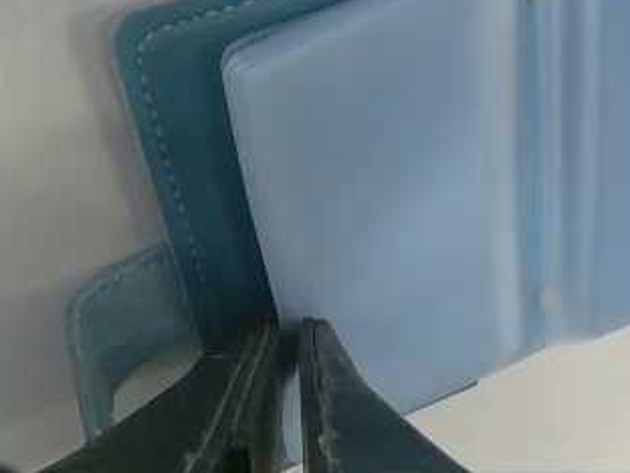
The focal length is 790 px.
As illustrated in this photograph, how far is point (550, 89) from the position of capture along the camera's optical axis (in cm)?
15.3

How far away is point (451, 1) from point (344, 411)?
7.6cm

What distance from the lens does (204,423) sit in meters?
0.09

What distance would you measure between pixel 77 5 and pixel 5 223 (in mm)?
36

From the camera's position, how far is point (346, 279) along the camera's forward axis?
0.15 m

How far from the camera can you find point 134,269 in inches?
5.38

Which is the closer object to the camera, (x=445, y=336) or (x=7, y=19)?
(x=7, y=19)

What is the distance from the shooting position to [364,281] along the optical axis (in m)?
0.15

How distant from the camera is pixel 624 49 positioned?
0.507 feet

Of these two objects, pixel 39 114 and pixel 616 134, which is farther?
pixel 616 134

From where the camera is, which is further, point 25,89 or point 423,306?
point 423,306

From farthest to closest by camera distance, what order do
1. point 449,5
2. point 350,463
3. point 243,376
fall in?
point 449,5 → point 243,376 → point 350,463

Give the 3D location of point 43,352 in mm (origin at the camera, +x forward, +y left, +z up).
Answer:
(138, 48, -20)

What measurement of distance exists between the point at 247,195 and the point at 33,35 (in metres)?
0.04

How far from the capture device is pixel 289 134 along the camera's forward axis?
0.428 ft

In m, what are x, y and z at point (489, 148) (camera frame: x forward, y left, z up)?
(0.154, -0.034, 0.017)

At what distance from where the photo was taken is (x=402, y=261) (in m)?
0.16

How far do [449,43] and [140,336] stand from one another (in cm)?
7.6

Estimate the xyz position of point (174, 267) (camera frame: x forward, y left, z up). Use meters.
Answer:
(0.139, 0.025, -0.006)

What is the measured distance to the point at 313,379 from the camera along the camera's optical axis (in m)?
0.11

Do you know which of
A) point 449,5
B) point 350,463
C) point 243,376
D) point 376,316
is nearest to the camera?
point 350,463

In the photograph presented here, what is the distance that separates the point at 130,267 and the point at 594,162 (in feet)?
0.32

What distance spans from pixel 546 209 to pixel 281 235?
62 millimetres
